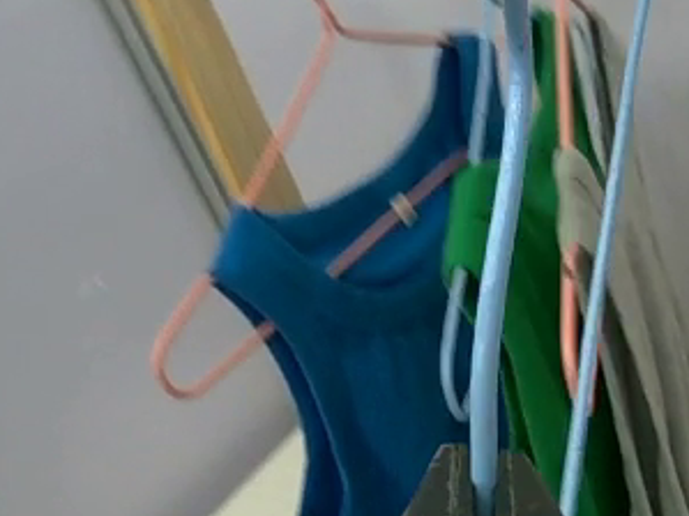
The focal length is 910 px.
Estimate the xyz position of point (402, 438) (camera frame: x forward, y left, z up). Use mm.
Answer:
(545, -35, -110)

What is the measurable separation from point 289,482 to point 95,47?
502 millimetres

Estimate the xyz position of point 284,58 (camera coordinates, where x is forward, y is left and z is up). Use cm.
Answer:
(92.5, 5.5, 19.2)

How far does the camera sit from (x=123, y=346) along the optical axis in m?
1.009

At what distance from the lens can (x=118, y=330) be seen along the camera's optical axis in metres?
1.005

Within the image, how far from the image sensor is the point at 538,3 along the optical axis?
721 millimetres

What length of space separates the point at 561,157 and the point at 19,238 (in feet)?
2.282

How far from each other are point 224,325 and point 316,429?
58.8 centimetres

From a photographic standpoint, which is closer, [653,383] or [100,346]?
[653,383]

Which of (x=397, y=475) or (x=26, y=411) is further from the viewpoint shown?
(x=26, y=411)

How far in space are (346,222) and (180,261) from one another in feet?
1.805

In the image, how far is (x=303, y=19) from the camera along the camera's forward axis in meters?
0.882

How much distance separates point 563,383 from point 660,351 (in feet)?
0.271

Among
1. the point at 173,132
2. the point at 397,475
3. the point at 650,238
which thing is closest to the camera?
the point at 650,238

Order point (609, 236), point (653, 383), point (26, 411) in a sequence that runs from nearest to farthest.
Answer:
point (609, 236)
point (653, 383)
point (26, 411)

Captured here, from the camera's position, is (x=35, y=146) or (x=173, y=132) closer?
(x=35, y=146)

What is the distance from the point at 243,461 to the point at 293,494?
5.46 inches

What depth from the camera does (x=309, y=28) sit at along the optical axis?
0.885 meters

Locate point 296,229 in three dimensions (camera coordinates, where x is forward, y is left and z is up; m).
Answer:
(0.523, 0.026, 0.015)

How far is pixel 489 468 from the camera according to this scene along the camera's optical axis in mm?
126

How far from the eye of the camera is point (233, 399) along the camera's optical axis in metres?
1.107

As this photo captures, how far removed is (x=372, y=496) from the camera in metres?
0.538

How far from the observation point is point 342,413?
0.523 metres
